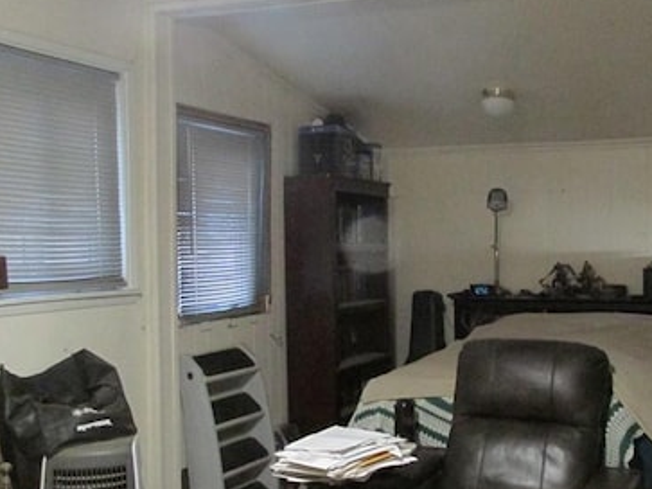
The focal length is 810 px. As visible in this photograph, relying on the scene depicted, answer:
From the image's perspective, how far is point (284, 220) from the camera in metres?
4.74

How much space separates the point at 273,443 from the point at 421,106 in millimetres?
2179

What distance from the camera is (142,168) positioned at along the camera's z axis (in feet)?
11.9

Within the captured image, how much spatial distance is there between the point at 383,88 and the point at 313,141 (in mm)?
504

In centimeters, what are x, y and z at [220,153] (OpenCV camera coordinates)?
(-54, -46, 429)

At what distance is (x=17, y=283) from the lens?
3.12 m

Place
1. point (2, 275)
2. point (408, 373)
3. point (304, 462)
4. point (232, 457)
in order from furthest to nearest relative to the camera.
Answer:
1. point (232, 457)
2. point (408, 373)
3. point (2, 275)
4. point (304, 462)

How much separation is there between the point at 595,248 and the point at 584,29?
1.84 meters

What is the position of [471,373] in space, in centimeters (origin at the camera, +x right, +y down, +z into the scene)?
(54, 48, 295)

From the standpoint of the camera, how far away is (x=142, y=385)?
3624 millimetres

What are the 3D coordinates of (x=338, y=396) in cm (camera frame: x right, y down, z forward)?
(7, 88, 464)

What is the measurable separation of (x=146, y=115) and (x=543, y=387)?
2.03m

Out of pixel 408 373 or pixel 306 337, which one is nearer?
pixel 408 373

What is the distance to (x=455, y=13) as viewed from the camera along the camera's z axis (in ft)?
12.2

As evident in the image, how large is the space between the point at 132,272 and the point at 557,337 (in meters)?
1.92

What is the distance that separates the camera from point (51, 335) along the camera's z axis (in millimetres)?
3201

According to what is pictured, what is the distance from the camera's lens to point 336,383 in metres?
4.61

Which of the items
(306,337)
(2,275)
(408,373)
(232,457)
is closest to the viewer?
(2,275)

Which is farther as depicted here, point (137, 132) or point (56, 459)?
point (137, 132)

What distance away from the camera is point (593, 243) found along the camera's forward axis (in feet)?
17.0

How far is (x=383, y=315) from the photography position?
5.40 m

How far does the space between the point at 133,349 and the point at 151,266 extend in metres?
0.37

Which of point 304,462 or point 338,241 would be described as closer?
point 304,462
